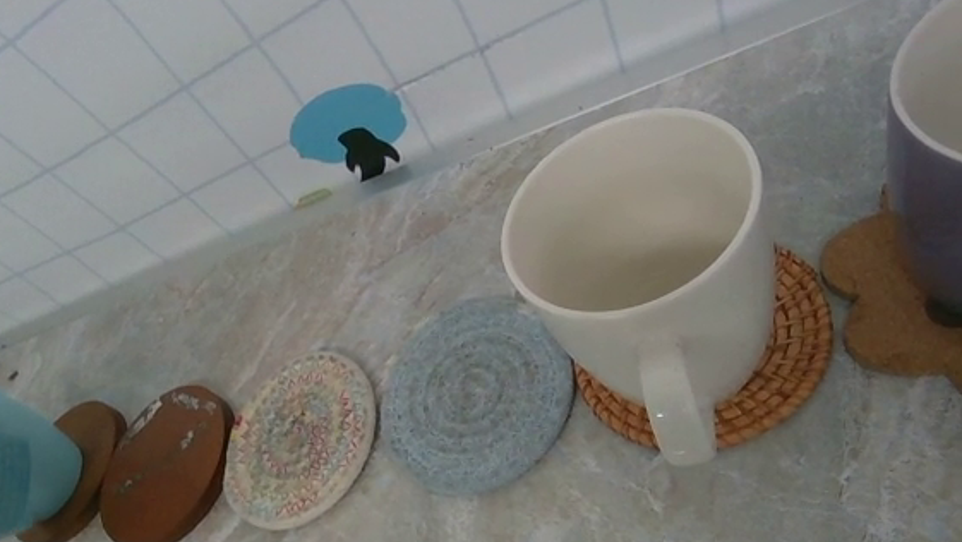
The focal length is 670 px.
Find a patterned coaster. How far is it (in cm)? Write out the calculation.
Position in the image: (300, 438)
Endpoints: (261, 527), (342, 353)
Span in pixels = sqrt((342 - 261)^2 + (527 - 353)^2) = 192 px
True span ≈ 10.7 cm
Depth = focal length * true span / span in pixels = 670 * 10.7 / 192 = 37.3 cm
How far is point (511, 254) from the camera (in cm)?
22.7
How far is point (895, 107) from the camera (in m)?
0.198
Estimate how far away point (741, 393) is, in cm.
26.8
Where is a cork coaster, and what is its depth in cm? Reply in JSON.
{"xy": [90, 439], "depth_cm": 48.2}
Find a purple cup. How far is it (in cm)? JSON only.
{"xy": [935, 160], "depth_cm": 18.8}
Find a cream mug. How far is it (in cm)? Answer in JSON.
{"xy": [640, 246], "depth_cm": 26.6}
